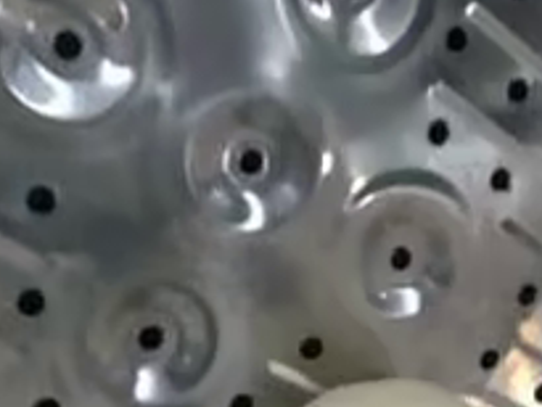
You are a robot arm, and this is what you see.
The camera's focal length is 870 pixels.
> From where this photo was taken, how far away is the perforated tray at (133, 173)? Tell me briefly.
0.218 m, roughly.
> how much deeper in the frame is pixel (514, 366) than pixel (35, 162)
Tell me briefly.
0.047 m.
> Distance of pixel (329, 162) from the lens? Answer in a sentence.
Pixel (329, 162) sits about 0.233 m away.
> Tell me the distance from the camera to pixel (186, 244). Tell me briefly.
Roughly 0.224 m.
